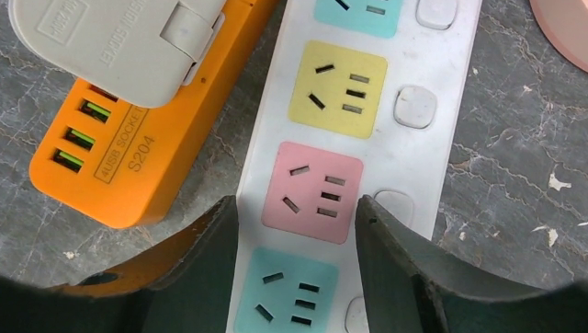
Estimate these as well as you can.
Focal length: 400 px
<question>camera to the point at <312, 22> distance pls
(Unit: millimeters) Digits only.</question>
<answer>158</answer>
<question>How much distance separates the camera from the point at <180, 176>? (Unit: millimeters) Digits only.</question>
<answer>175</answer>
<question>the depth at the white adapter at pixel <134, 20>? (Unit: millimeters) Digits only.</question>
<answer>128</answer>
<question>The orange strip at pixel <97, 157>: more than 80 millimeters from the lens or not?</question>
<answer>yes</answer>
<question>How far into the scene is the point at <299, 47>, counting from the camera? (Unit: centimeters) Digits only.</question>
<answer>15.8</answer>
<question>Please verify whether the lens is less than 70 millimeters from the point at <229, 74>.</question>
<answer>no</answer>
